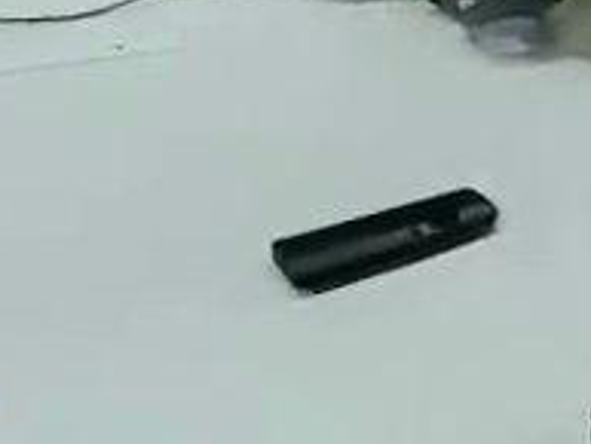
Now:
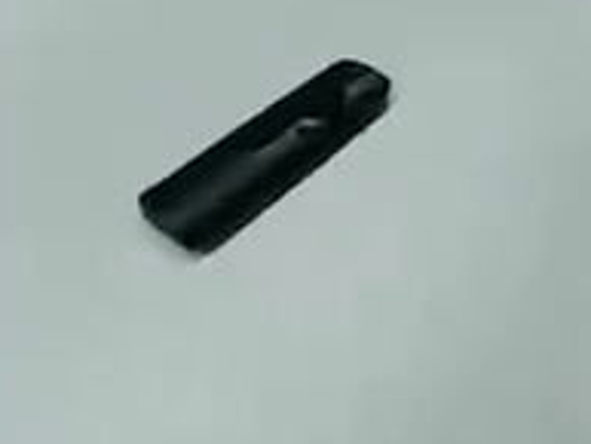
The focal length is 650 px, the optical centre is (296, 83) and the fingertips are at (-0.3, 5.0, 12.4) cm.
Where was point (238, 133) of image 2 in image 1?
[363, 220]
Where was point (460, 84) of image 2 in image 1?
[566, 226]
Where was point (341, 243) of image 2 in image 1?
[419, 318]
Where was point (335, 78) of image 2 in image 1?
[454, 200]
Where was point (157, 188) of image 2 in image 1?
[288, 240]
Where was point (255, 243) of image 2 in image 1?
[355, 306]
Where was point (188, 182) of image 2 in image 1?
[314, 243]
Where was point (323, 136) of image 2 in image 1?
[433, 239]
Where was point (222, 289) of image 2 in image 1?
[317, 334]
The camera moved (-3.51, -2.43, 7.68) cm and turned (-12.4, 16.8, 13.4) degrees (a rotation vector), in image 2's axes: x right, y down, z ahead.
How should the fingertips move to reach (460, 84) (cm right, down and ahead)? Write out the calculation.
Same point in image 1: (566, 226)
Lens distortion: too large to triangulate
Depth by eye: about 36.9 cm
Right of the camera: about 9.5 cm
Down from the camera: about 0.1 cm
Offset = (right, down, depth) - fingertips = (9.5, 0.1, 36.9) - (-0.3, 5.0, 12.4) = (9.8, -4.9, 24.5) cm
Between the fingers? no
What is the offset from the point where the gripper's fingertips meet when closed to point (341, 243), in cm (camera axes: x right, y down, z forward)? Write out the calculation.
Same point in image 1: (419, 318)
Lens distortion: too large to triangulate
Depth by eye: about 27.4 cm
Right of the camera: about 1.9 cm
Down from the camera: about 6.9 cm
Offset = (right, down, depth) - fingertips = (1.9, 6.9, 27.4) - (-0.3, 5.0, 12.4) = (2.2, 1.9, 15.0) cm
Between the fingers? no
